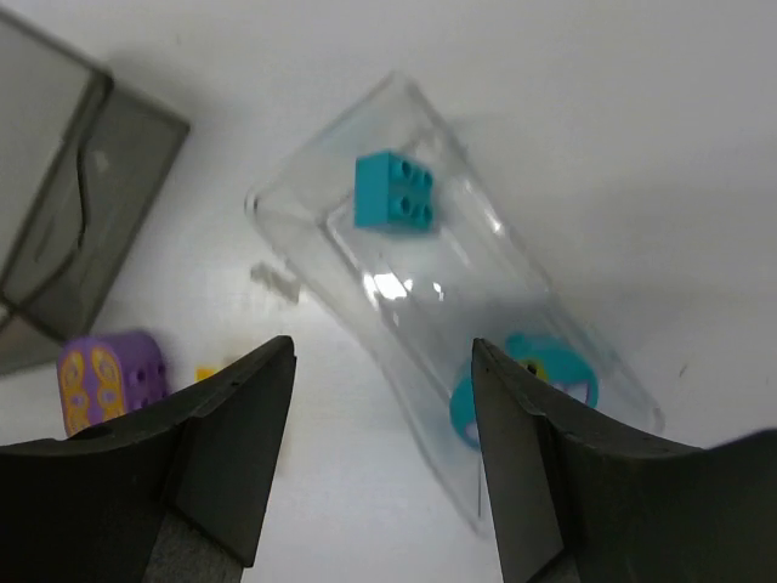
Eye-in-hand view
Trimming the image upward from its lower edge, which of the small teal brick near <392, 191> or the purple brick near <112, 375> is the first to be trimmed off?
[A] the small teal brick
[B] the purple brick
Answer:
B
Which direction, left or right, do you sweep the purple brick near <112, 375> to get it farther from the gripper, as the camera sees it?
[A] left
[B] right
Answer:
A
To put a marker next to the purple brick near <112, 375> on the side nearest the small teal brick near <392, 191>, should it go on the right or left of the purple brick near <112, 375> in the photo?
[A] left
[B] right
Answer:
B
